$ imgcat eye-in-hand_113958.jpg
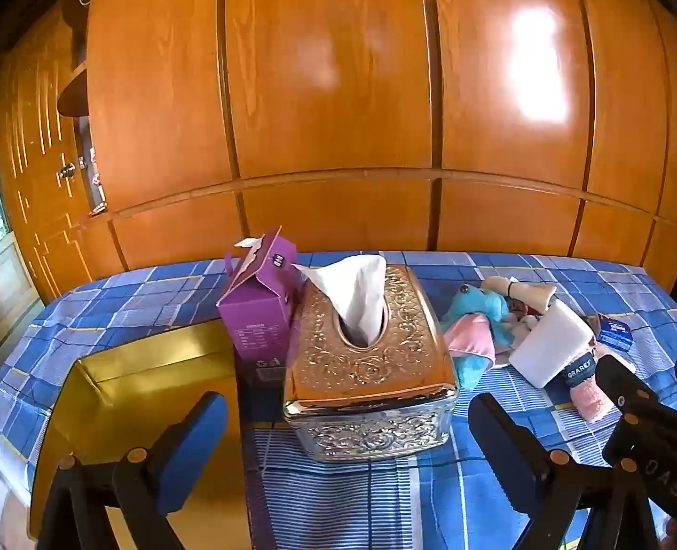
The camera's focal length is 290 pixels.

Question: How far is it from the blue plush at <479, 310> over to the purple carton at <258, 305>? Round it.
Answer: 10 in.

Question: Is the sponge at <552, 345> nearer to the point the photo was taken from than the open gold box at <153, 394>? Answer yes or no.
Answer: Yes.

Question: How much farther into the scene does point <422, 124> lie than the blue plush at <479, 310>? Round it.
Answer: 6 in.

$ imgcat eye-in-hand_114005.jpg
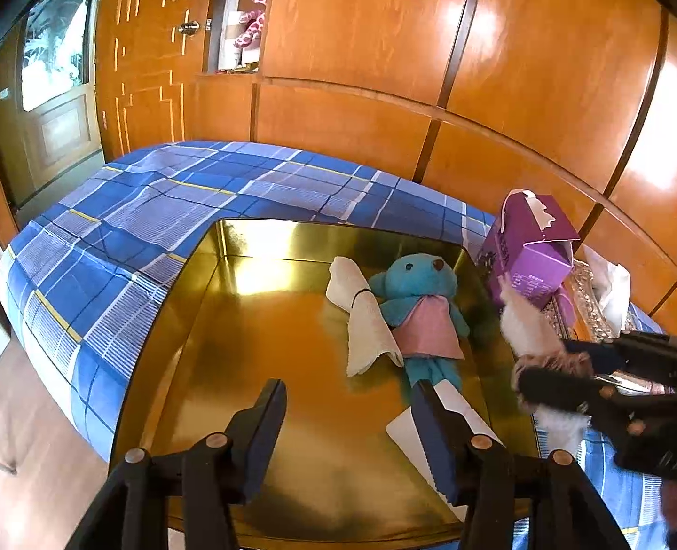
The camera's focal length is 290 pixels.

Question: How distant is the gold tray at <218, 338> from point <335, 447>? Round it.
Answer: 5 in.

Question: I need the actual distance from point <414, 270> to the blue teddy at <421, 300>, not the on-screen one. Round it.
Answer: 1 in.

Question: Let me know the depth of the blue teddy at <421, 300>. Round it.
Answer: 10 in.

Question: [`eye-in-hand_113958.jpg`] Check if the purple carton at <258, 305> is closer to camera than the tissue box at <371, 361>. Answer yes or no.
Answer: No.

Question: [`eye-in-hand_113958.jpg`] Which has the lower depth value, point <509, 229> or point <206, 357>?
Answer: Point <206, 357>.

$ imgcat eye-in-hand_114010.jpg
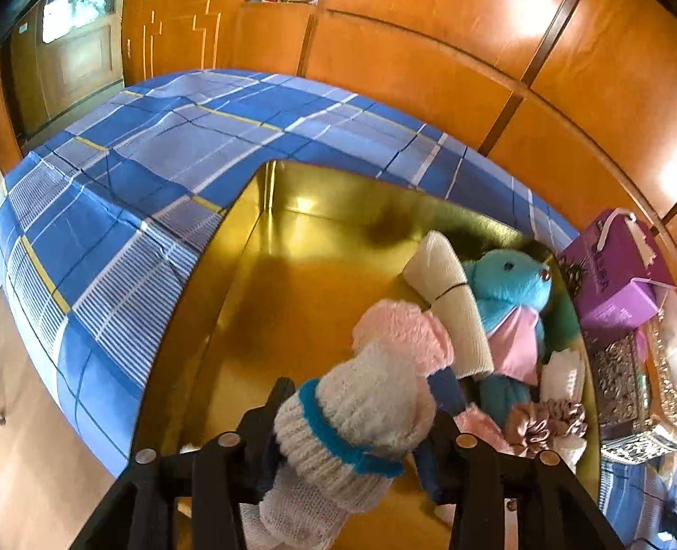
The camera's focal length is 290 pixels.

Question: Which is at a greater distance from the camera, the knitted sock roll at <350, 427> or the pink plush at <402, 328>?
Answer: The pink plush.

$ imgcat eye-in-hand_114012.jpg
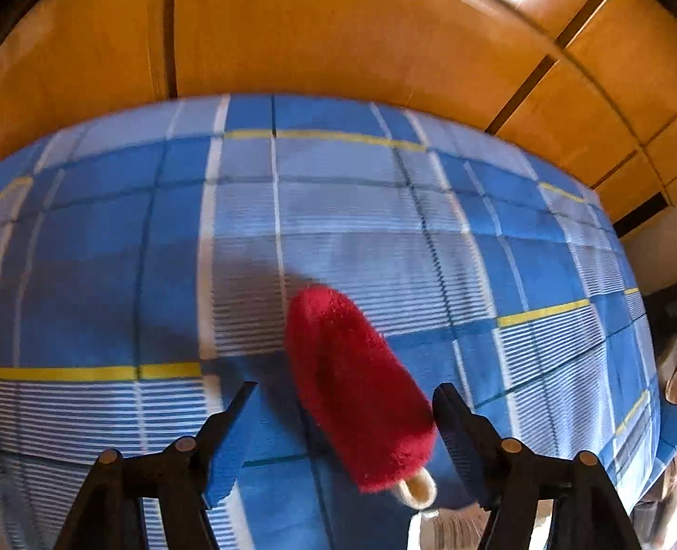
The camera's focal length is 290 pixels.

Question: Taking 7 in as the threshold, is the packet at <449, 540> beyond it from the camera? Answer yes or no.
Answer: No.

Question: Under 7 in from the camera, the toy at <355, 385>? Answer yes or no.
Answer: Yes.

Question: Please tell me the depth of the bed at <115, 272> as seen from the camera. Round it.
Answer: 5 in.

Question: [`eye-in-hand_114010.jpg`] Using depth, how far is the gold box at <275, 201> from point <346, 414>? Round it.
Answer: 8 in.

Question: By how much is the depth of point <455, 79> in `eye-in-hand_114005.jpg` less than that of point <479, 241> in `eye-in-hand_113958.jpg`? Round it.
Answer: 7 in.

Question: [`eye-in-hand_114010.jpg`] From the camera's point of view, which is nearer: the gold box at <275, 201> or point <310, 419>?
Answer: Point <310, 419>.

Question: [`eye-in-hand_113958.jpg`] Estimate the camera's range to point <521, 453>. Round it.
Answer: 2 in.

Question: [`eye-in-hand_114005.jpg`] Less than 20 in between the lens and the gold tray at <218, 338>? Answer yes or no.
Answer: Yes.

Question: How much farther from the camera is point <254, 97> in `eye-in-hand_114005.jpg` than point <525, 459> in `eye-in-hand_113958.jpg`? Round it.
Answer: 19 in.

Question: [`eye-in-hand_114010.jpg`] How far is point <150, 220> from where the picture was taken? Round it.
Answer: 8 in.

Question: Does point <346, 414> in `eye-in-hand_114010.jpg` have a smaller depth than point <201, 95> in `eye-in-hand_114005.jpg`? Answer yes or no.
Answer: Yes.

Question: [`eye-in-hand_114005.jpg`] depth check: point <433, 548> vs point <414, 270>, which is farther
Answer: Point <414, 270>.

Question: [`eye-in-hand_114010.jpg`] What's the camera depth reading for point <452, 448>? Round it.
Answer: 3 in.

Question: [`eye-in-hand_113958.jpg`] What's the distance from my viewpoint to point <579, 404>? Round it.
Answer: 8 in.

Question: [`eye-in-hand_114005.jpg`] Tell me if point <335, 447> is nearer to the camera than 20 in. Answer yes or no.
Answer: Yes.

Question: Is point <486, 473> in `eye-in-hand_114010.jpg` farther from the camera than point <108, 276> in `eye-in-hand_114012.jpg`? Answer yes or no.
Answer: No.

